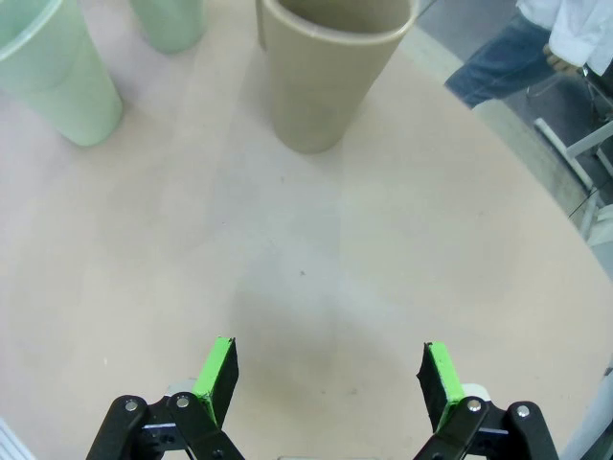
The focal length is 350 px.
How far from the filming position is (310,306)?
0.285 metres

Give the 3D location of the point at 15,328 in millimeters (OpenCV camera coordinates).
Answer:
(-294, 88, 248)

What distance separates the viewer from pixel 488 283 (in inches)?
12.04

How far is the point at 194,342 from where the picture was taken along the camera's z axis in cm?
27.0

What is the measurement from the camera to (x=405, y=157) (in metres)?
0.316

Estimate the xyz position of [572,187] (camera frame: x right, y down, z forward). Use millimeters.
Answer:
(1421, -288, 1432)

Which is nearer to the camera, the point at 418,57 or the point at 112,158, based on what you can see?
the point at 112,158

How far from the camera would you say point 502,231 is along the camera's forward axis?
12.45 inches

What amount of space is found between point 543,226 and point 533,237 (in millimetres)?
22

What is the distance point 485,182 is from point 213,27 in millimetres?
340

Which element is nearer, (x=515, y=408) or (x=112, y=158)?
(x=515, y=408)

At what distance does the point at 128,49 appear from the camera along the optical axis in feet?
0.994

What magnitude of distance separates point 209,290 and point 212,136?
0.459 ft

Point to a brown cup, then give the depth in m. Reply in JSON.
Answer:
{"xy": [329, 73], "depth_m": 0.175}

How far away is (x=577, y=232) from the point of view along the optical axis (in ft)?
1.083

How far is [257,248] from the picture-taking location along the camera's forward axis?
11.32 inches

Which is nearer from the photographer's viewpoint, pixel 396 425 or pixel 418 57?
pixel 396 425

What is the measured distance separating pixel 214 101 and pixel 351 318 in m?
0.239
